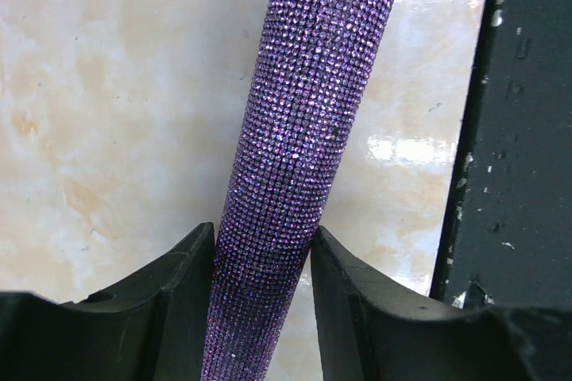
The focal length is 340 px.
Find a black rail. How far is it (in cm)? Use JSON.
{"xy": [530, 159], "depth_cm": 13.8}
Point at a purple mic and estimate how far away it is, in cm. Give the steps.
Position in the image: (300, 159)
Endpoints: (232, 170), (327, 199)
Size in pixels = √((327 − 232)² + (199 − 170)²) = 99 px
Actual size ≈ 3.6 cm
Distance from the camera = focal length × actual size / size in pixels = 340 × 3.6 / 99 = 12.4 cm
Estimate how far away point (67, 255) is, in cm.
18.9
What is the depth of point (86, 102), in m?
0.167
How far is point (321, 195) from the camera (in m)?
0.125
